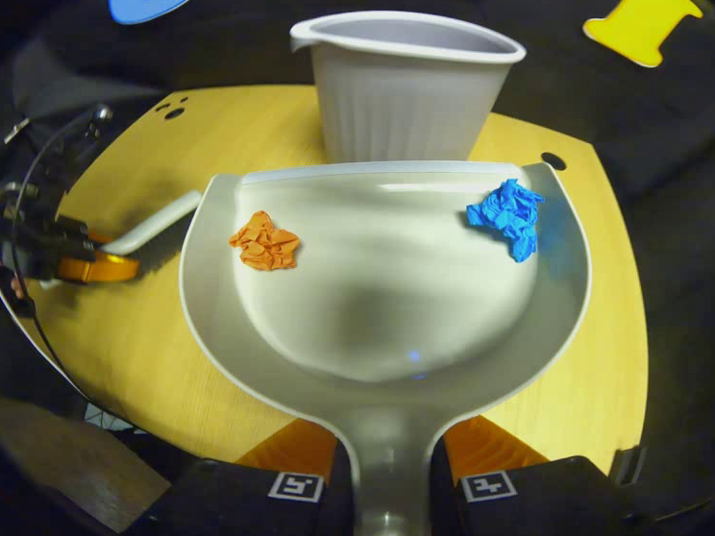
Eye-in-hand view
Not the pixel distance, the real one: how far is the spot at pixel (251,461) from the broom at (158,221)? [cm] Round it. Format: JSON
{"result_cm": 34}
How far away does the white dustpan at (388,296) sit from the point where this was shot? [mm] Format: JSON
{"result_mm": 173}
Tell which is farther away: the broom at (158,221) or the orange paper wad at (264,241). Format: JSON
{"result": "broom"}
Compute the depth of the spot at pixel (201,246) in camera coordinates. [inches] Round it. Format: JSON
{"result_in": 6}
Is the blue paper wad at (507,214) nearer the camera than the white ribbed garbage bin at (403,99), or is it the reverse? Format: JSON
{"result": "blue paper wad"}
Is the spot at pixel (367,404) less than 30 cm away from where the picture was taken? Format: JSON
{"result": true}
